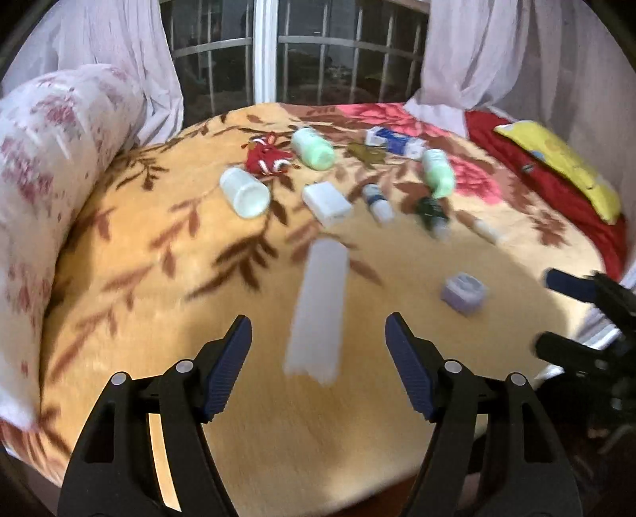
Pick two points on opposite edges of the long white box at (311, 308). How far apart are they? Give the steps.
Physical span ≈ 3.6 cm
Opposite edges: (295, 306), (343, 314)
Apparent span = √((343 − 295)² + (314 − 306)²) = 49 px
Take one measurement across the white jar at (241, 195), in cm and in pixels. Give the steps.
Physical span ≈ 4.0 cm
Opposite edges: (232, 208), (255, 177)
Apparent span = √((255 − 232)² + (208 − 177)²) = 39 px
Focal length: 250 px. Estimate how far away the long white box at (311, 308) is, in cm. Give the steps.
Distance from the camera = focal length × physical span / apparent span = 250 × 3.6 / 49 = 18.4 cm
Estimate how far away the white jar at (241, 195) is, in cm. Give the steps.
Distance from the camera = focal length × physical span / apparent span = 250 × 4.0 / 39 = 25.6 cm
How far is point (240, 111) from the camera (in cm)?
47.4
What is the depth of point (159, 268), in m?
0.203
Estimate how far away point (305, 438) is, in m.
0.114
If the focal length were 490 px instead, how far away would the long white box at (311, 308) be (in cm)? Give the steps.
Distance from the camera = focal length × physical span / apparent span = 490 × 3.6 / 49 = 36.0 cm
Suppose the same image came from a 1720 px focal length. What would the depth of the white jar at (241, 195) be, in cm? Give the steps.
Distance from the camera = focal length × physical span / apparent span = 1720 × 4.0 / 39 = 176.4 cm
